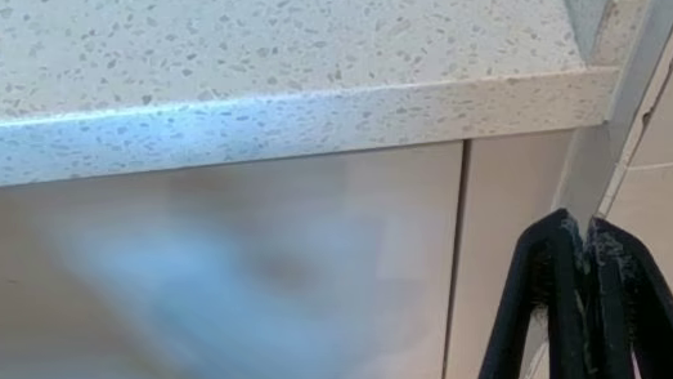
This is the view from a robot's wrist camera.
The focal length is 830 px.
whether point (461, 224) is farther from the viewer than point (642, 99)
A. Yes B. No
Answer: A
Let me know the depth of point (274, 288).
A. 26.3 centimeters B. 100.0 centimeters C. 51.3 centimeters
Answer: C
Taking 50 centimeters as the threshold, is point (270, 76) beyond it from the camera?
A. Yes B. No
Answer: B
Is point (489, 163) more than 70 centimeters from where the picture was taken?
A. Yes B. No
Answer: B
